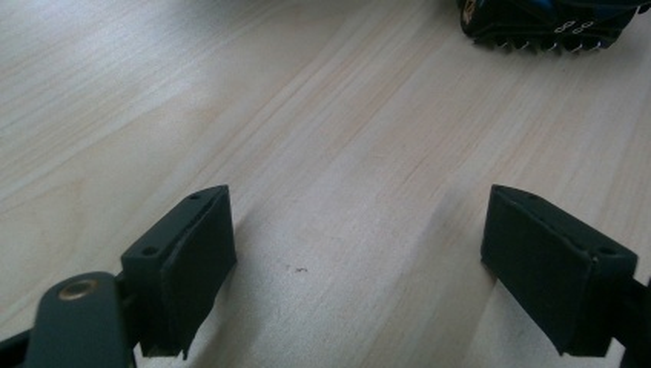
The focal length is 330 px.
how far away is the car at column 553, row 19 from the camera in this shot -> About 12.5 centimetres from the camera.
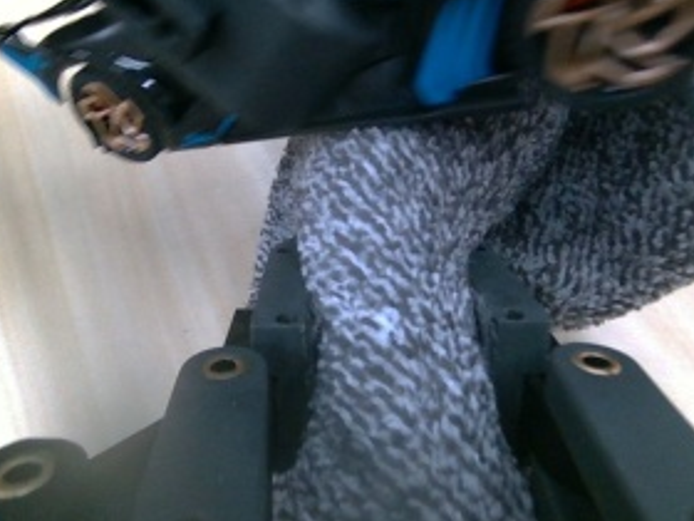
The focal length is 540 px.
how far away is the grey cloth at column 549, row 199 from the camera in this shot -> About 10.9 centimetres from the camera.
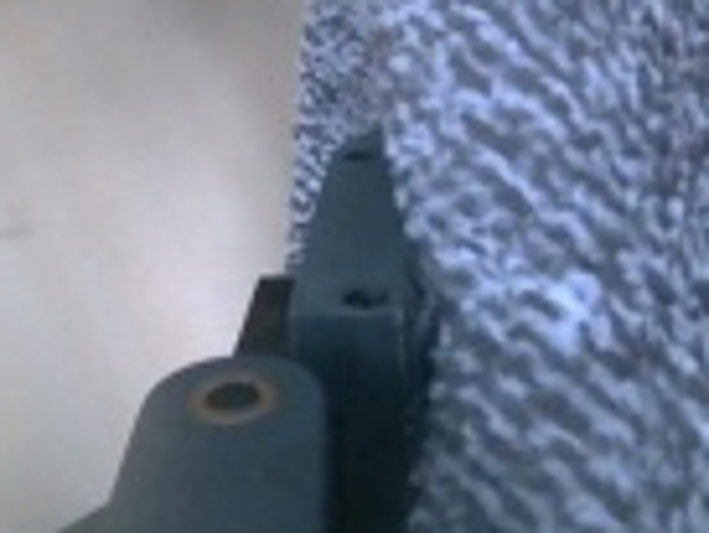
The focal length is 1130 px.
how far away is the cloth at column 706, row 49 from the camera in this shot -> About 8.4 centimetres from the camera.
